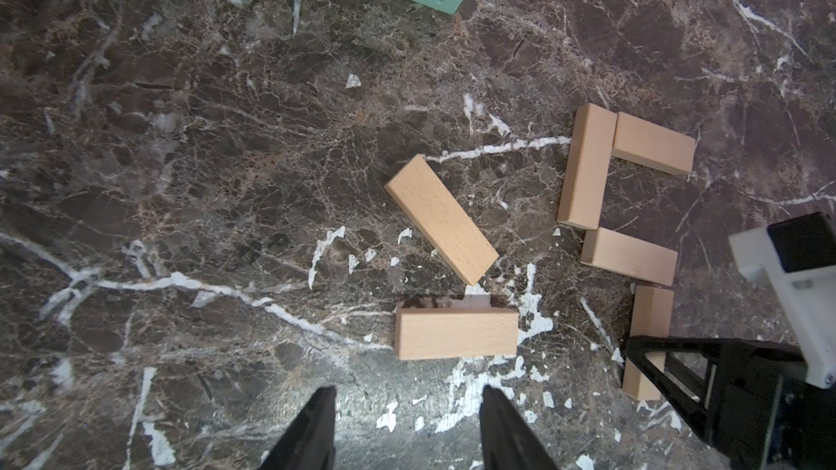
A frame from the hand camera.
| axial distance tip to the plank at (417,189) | 0.13 metres |
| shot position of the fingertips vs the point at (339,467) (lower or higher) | higher |
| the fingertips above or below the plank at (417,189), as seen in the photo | below |
